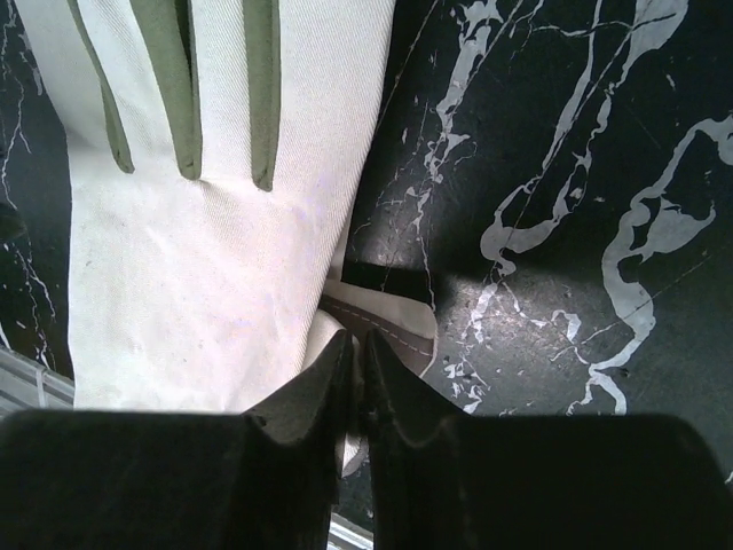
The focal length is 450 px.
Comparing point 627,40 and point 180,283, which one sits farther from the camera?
point 180,283

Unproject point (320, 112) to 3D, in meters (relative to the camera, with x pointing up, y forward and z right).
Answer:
(0.051, 0.136, -0.014)

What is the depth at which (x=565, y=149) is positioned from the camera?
141 millimetres

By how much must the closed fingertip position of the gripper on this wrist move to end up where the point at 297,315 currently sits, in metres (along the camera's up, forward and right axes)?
(0.007, 0.014, -0.023)

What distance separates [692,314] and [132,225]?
217 mm

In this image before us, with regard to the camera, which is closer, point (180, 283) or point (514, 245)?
point (514, 245)

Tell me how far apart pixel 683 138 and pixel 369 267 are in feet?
0.362

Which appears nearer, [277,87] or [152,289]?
[277,87]

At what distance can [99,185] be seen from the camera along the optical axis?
0.190 m

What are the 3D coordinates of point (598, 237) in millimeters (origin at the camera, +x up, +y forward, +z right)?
(14, 147, 76)

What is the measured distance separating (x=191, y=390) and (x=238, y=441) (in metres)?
0.206

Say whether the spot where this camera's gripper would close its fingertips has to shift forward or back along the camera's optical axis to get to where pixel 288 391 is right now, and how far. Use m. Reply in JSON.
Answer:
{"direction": "back", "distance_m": 0.058}

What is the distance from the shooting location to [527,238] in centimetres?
15.5

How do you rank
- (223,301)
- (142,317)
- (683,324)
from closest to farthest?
(683,324)
(223,301)
(142,317)

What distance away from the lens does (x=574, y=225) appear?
0.148 metres

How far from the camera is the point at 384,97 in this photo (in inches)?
6.04

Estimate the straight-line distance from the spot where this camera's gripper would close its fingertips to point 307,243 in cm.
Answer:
3.7

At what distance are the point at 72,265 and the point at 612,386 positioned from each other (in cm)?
23.7

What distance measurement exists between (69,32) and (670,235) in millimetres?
218

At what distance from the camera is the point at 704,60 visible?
12.1cm

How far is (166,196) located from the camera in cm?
18.0

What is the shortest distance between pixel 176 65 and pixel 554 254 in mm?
142

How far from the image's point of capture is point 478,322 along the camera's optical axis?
0.174 meters

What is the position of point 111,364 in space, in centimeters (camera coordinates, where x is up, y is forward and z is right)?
(-4.4, 23.0, -13.2)

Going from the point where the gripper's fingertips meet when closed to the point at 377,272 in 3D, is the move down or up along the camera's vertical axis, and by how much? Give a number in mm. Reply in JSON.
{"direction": "up", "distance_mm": 23}

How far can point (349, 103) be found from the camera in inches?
5.19

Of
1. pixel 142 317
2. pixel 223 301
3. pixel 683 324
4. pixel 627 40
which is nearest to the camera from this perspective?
pixel 627 40
